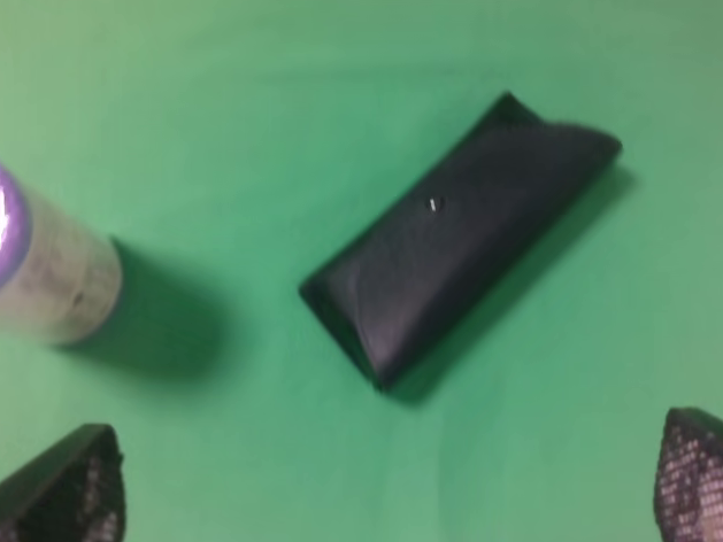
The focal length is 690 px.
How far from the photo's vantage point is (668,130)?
385mm

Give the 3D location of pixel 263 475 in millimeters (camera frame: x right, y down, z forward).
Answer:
(-47, 99, 334)

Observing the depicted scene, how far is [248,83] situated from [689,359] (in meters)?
0.274

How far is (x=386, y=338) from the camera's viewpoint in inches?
12.88

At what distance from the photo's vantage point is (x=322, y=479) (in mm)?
334

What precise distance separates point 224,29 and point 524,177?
0.189 meters

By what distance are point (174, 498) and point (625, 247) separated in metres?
0.260

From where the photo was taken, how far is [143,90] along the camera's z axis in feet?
1.260

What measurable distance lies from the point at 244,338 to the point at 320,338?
0.038m

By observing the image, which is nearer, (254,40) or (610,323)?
(610,323)

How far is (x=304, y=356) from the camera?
0.349 m

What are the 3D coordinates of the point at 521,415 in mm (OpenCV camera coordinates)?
(79, 71, 343)

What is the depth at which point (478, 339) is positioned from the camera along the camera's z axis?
353 millimetres

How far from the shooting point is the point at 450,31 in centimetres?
39.8

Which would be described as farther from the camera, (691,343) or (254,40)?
(254,40)

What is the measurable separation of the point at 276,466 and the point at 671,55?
0.312 meters

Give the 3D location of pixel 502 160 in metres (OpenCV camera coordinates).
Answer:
(0.071, -0.056, 0.350)

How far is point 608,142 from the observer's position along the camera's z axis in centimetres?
35.4

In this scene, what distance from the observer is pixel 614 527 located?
33.1 centimetres

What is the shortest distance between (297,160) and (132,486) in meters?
0.184

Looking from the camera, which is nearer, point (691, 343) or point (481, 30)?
point (691, 343)
